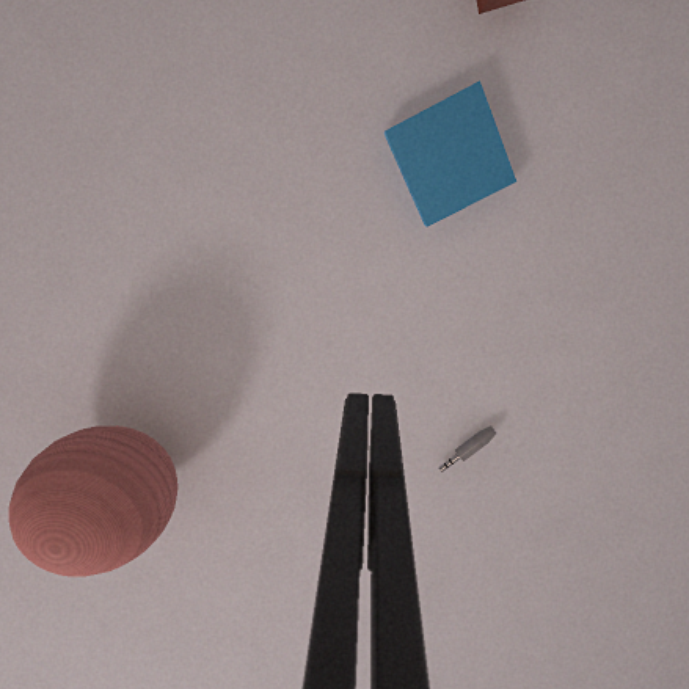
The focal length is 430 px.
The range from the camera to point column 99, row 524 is 18.8 centimetres.
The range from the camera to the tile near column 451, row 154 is 18.9 centimetres.
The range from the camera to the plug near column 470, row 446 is 23.5 centimetres.
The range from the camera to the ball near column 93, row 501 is 18.7 centimetres.
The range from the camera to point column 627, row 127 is 19.0 centimetres.
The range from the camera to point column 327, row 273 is 21.5 centimetres.
